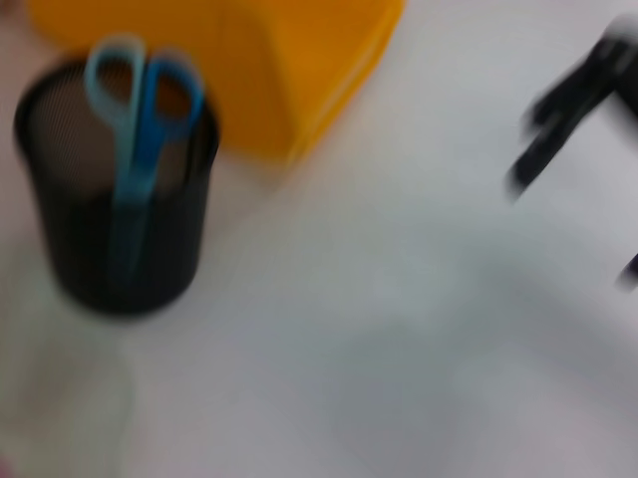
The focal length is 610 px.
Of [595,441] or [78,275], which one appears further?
[595,441]

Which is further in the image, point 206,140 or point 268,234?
point 268,234

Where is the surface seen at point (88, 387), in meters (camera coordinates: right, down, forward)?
(-0.096, 0.063, 0.263)

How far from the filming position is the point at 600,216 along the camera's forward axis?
0.45m

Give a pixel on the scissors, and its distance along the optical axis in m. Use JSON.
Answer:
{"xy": [140, 109], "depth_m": 0.279}

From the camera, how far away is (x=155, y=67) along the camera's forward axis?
0.27 meters

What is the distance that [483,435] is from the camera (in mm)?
341

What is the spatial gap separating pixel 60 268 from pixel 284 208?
0.464 feet

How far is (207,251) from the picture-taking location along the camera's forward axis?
1.181 feet

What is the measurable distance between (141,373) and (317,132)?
0.573 feet

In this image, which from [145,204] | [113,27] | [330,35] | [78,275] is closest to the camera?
[145,204]

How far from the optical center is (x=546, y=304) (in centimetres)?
39.6

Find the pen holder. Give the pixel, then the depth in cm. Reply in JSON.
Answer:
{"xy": [116, 209], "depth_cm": 24.4}

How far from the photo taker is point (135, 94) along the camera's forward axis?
0.27 meters

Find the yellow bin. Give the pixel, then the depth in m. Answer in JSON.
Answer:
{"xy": [240, 59], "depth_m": 0.312}

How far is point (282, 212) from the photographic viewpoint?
0.39 metres

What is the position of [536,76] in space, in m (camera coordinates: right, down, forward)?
(0.187, -0.138, 0.510)

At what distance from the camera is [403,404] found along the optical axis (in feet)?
1.11

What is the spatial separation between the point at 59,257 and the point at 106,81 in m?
0.09

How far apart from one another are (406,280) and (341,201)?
0.07 m
